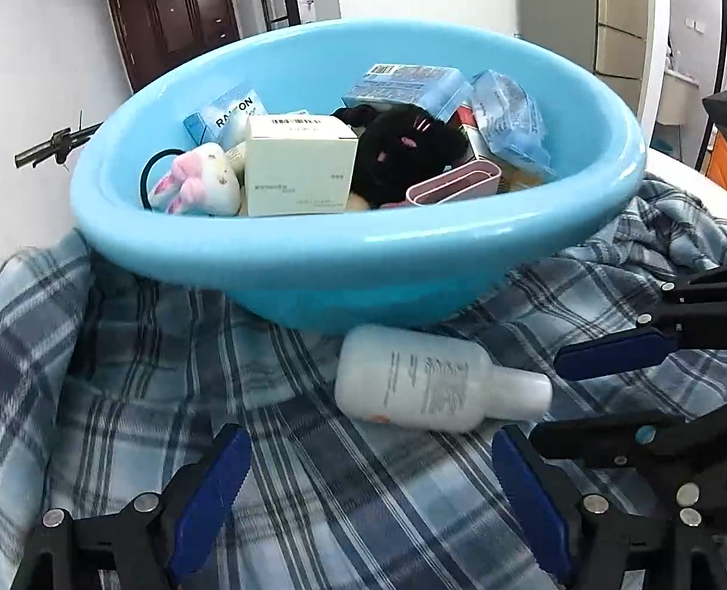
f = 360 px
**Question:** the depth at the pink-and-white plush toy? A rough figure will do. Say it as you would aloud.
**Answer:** six inches

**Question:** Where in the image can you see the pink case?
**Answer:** (455, 185)

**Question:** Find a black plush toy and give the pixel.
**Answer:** (402, 153)

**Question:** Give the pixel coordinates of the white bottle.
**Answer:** (425, 377)

